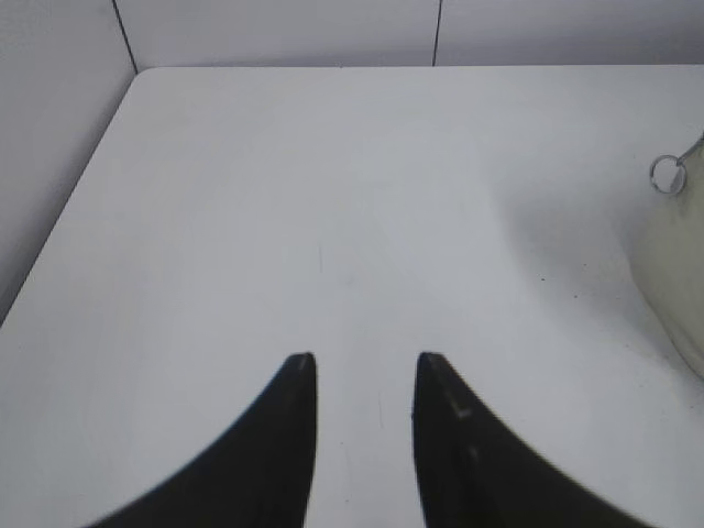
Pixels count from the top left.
Q: depth of pixel (601, 57)
(in inches) No need to be exact. Number only.
A: 29
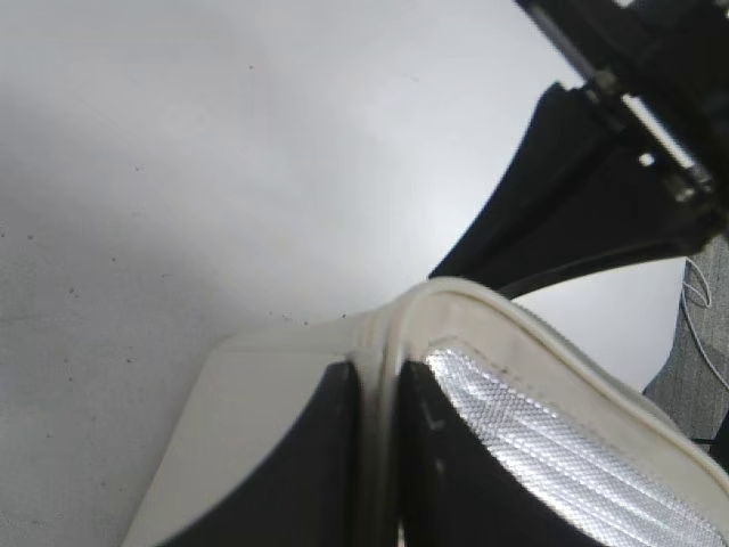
Q: depth of pixel (404, 426)
(in inches) No need to be exact. Number only.
A: 4
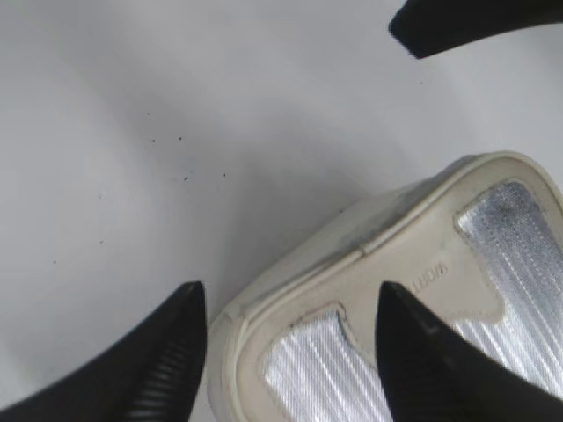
Q: depth of pixel (176, 397)
(in inches) No need to be exact. Number only.
A: 4
